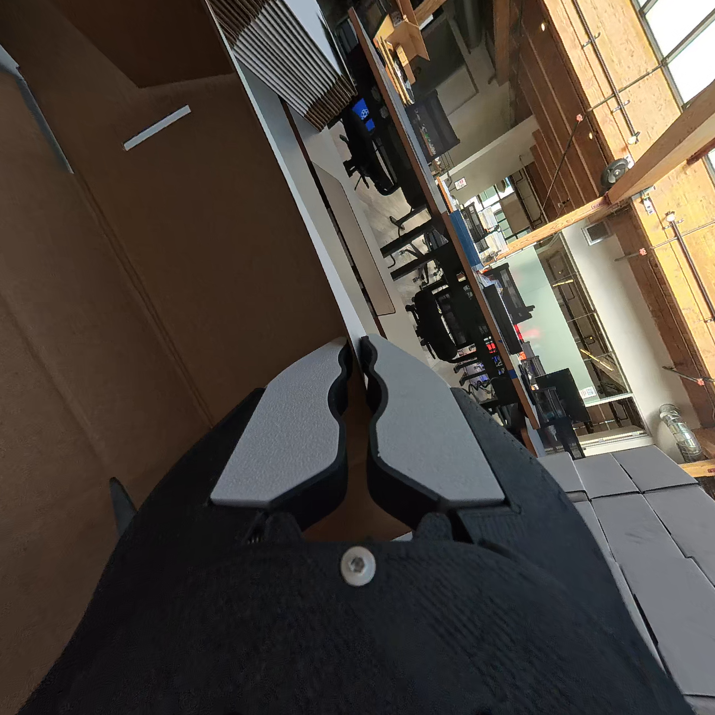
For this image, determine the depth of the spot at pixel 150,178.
It's 6.0in away.
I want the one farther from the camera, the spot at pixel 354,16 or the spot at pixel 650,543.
Probably the spot at pixel 354,16.
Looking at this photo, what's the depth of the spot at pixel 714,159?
The depth is 175.9in.
